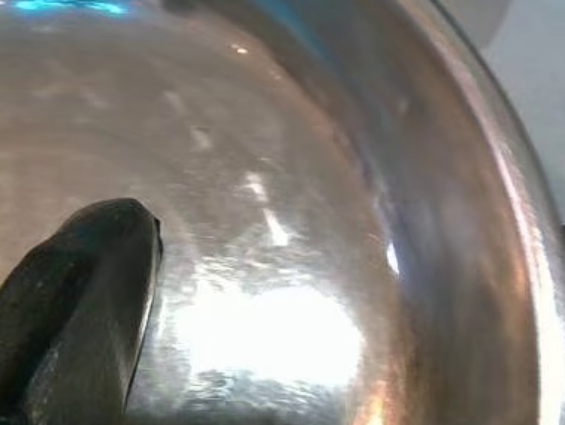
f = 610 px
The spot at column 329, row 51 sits 0.107 m from the camera.
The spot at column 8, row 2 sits 0.123 m from the camera.
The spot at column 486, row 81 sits 0.085 m from the camera.
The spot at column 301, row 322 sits 0.107 m from the camera.
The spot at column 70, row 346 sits 0.070 m from the camera.
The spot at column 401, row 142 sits 0.100 m from the camera.
